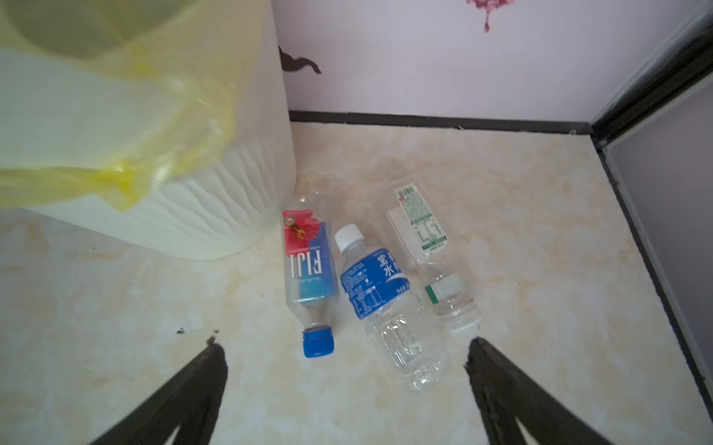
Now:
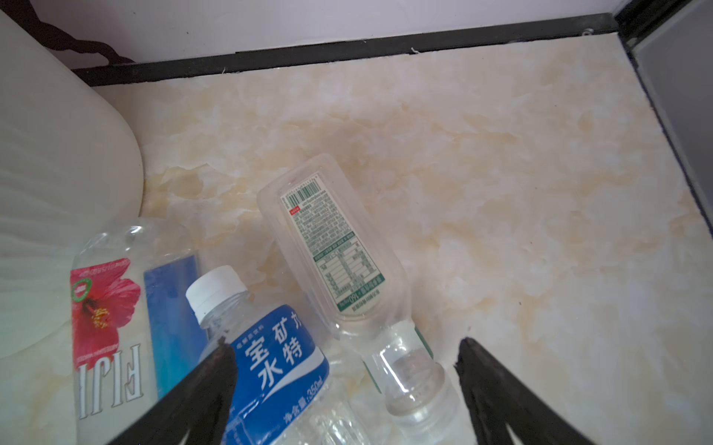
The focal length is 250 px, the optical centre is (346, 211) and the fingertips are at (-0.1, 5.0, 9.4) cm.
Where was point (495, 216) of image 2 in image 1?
[506, 230]
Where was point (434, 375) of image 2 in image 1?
[467, 296]
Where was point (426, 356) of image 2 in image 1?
[464, 286]
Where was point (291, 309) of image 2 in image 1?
[388, 251]
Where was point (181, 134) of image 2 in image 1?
[318, 154]
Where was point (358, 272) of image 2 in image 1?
[433, 233]
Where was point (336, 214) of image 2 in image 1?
[423, 204]
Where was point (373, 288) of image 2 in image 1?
[440, 242]
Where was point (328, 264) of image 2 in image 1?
[418, 226]
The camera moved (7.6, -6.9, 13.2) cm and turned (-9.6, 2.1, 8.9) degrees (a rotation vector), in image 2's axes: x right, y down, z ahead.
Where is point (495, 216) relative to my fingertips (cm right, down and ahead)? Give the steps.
Match in image 1: (506, 230)
Lens distortion: small
Corrected for the turn = (506, 230) rotated by (9.6, -2.1, -8.9) degrees = (493, 164)
Disparity in y = 164 - 216 = -52 px
Pixels from centre = 164 - 211 = -47 px
Depth = (focal length * move down - pixels from centre * move ahead) / disparity = (250 * (-6.9) - (-47) * 13.2) / (-52) = (-1725 - (-620.4)) / (-52) = -1104.6 / (-52) = 21.2 cm
Right of the camera = (x - centre x) * depth / focal length = (495 - 346) * 21.2 / 250 = 12.6 cm
Down from the camera = (y - centre y) * depth / focal length = (216 - 211) * 21.2 / 250 = 0.4 cm
From the fingertips = (right, down, depth) - fingertips = (12.6, 0.4, 21.2) - (-0.1, 5.0, 9.4) = (12.7, -4.6, 11.8) cm
Would closing now pinch that exact spot? no
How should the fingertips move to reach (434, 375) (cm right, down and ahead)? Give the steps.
Match in image 1: (467, 296)
Lens distortion: small
Corrected for the turn = (467, 296) rotated by (9.6, -2.1, -8.9) degrees = (460, 233)
Disparity in y = 233 - 375 = -142 px
Pixels from centre = 233 - 211 = 22 px
Depth = (focal length * move down - pixels from centre * move ahead) / disparity = (250 * (-6.9) - 22 * 13.2) / (-142) = (-1725 - 290.4) / (-142) = -2015.4 / (-142) = 14.2 cm
Right of the camera: about 5.0 cm
Down from the camera: about 8.8 cm
From the fingertips = (right, down, depth) - fingertips = (5.0, 8.8, 14.2) - (-0.1, 5.0, 9.4) = (5.1, 3.8, 4.8) cm
Would closing now pinch that exact spot? no
